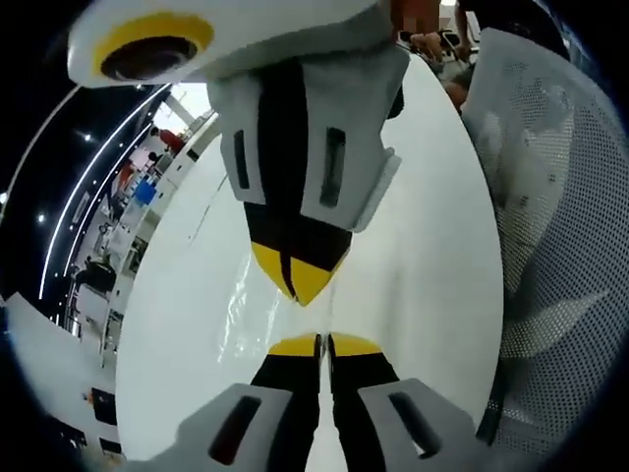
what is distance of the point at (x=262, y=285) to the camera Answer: 266 mm
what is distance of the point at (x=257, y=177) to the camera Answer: 86 mm
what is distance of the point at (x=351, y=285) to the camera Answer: 207 mm
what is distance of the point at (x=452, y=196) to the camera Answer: 195 mm
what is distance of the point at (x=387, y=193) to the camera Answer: 242 mm
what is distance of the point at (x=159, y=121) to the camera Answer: 3754 mm
